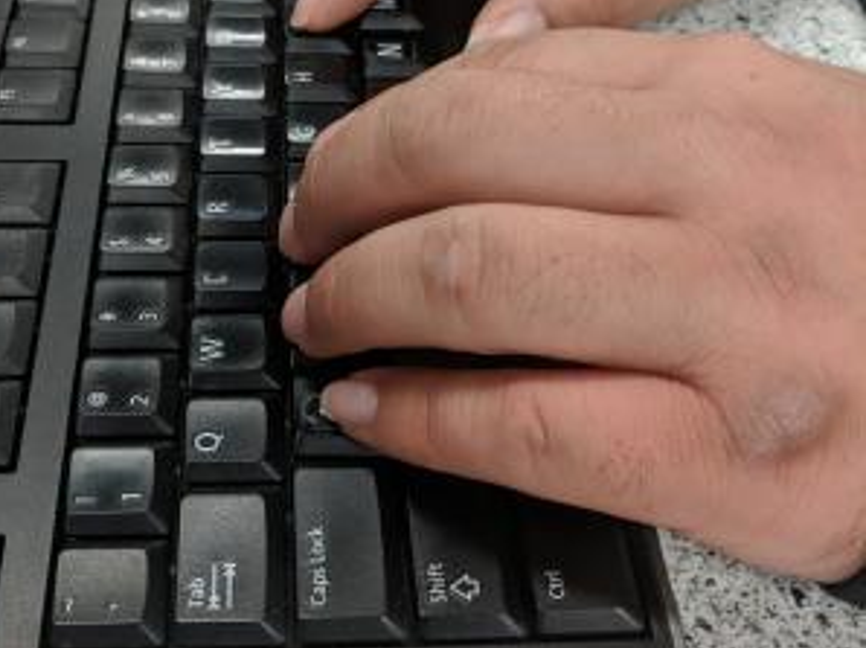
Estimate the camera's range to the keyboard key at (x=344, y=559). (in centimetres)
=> 27 centimetres
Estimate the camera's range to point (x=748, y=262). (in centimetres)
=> 28 centimetres
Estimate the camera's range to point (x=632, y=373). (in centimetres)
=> 28 centimetres
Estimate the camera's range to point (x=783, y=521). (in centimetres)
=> 27 centimetres
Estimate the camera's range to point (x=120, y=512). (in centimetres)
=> 27 centimetres
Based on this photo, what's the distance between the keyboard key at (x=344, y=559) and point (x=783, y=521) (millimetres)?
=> 76 millimetres
